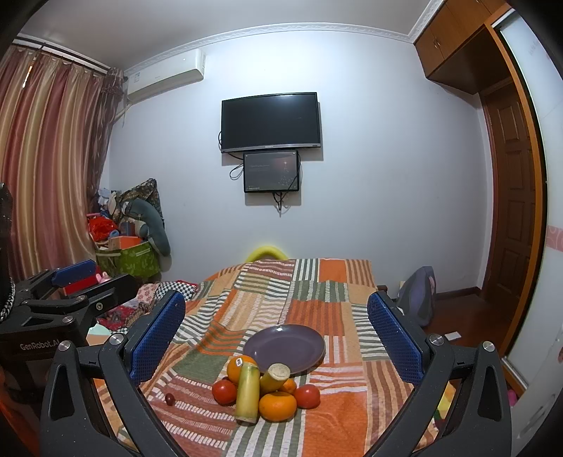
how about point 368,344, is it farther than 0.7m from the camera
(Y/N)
N
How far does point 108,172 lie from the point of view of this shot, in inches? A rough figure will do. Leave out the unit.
69
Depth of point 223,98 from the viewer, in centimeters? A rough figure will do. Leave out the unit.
150
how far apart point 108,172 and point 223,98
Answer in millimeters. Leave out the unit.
1453
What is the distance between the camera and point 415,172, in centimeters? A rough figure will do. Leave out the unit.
140
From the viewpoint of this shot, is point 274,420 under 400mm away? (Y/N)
Y
